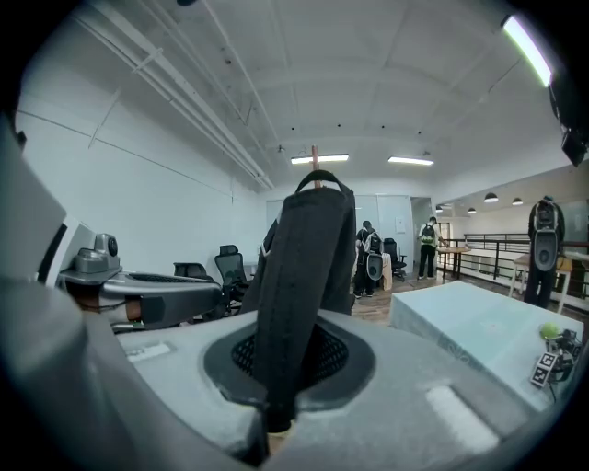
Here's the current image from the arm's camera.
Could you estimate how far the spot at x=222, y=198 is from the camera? 244 centimeters
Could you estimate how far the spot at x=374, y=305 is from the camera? 211 centimeters
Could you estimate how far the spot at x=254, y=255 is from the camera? 353 centimeters
